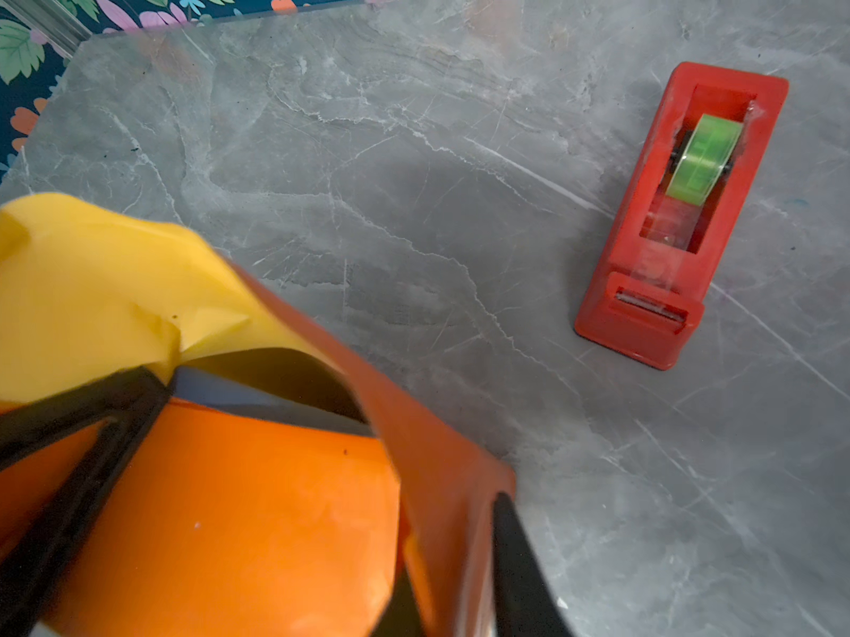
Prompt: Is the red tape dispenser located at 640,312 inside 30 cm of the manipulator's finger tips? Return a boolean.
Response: true

